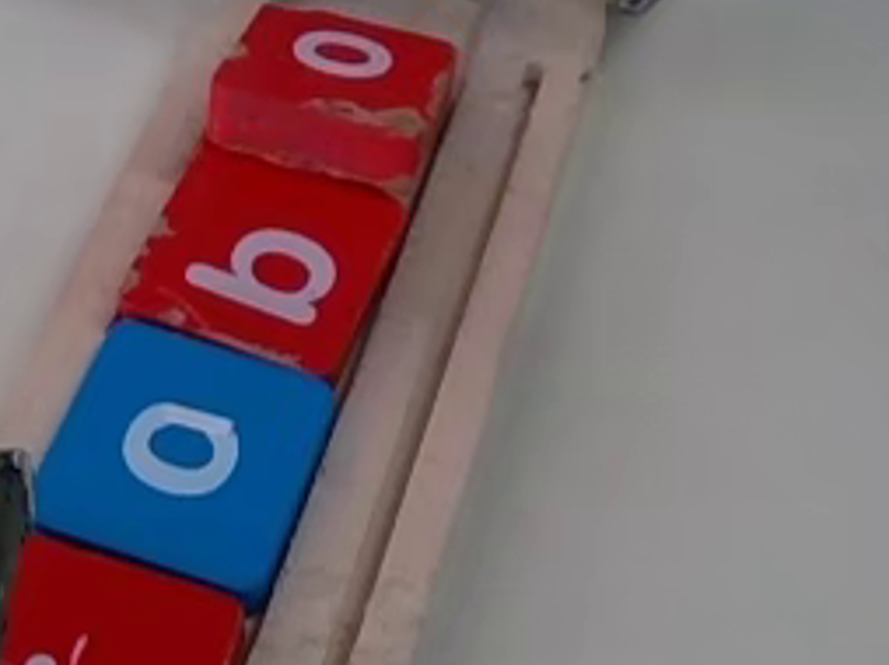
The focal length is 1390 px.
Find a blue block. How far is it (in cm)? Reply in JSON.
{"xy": [190, 446], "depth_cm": 17.5}
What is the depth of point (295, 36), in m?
0.206
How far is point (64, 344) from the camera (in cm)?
18.6
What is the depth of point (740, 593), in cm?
18.0
